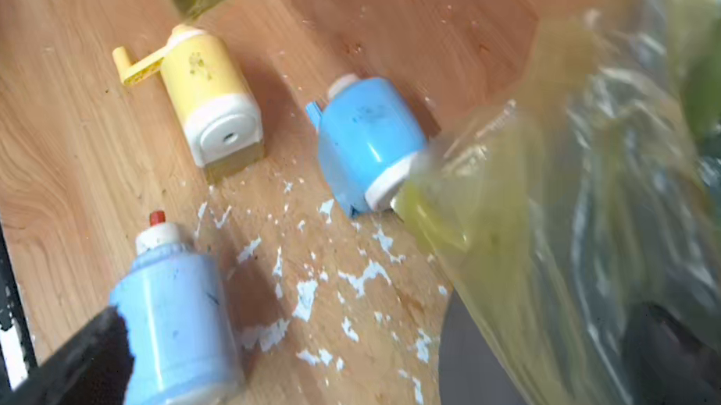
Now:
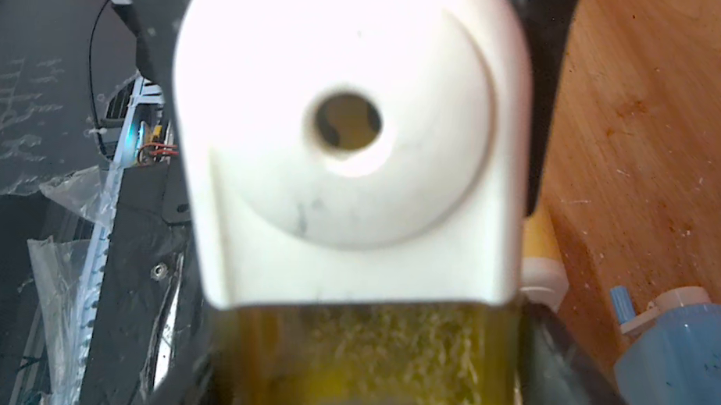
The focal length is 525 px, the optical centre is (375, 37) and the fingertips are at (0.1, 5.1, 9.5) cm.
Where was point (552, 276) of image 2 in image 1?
[244, 107]
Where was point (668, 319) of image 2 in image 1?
[333, 101]
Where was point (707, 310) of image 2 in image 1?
[354, 84]
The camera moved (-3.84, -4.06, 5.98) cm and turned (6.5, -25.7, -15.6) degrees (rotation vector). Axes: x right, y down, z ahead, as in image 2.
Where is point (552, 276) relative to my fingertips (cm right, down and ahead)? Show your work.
In image 1: (244, 107)
Lens distortion: small, but non-square pixels can throw off triangulation
Depth ≈ 26.5 cm
Right of the camera ≈ 9.0 cm
Down from the camera ≈ 11.3 cm
From the fingertips = (right, down, depth) - fingertips = (9.0, 11.3, 26.5) - (0.1, 5.1, 9.5) = (8.9, 6.2, 17.0) cm
If I closed now, would that point be between the fingertips? no
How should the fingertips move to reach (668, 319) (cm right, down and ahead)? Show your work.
In image 1: (333, 101)
Lens distortion: small, but non-square pixels can throw off triangulation
Depth ≈ 25.6 cm
Right of the camera ≈ 14.3 cm
Down from the camera ≈ 12.9 cm
From the fingertips = (right, down, depth) - fingertips = (14.3, 12.9, 25.6) - (0.1, 5.1, 9.5) = (14.2, 7.8, 16.1) cm
If I closed now, would that point be between the fingertips? no
